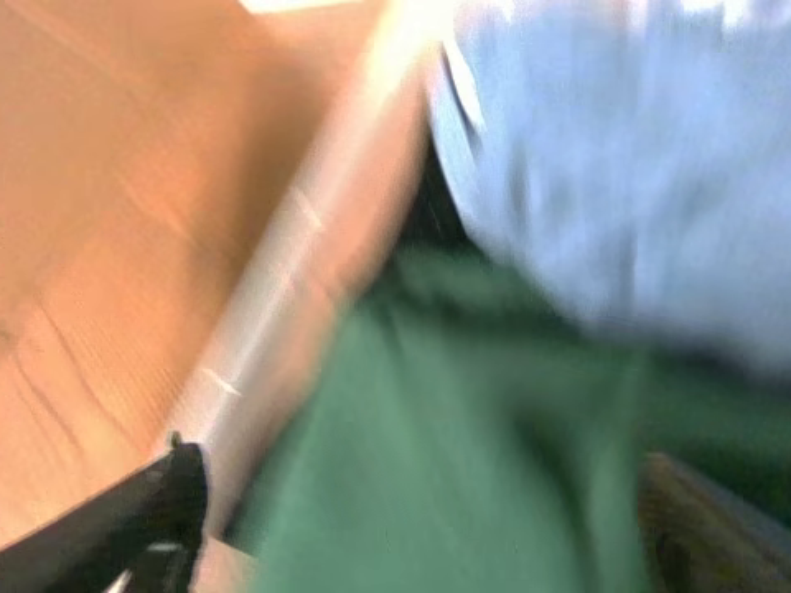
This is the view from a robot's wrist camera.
[request] how far forward must the claw go to be level with the blue garment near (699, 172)
Answer in millimetres.
[reply] 89 mm.
[request] Relative to the gripper, how far over to the left or right is the blue garment, in millimetres?
[reply] Right by 82 mm.
